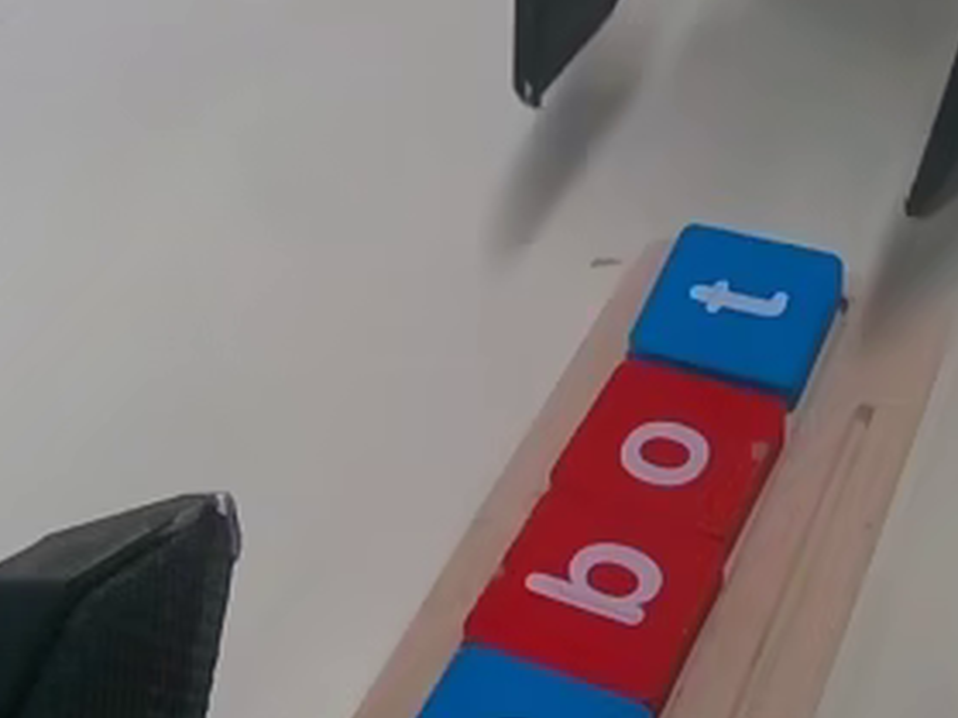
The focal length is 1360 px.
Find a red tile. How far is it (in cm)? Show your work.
Pixel: (599, 596)
Edges: (505, 556), (698, 629)
Apparent size = √((698 - 505)² + (629 - 556)²) = 206 px
Physical size ≈ 3.2 cm
Distance from the camera = focal length × physical size / apparent size = 1360 × 3.2 / 206 = 21.1 cm
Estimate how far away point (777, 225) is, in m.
0.27
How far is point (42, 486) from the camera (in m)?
0.24
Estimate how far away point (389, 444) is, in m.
0.24
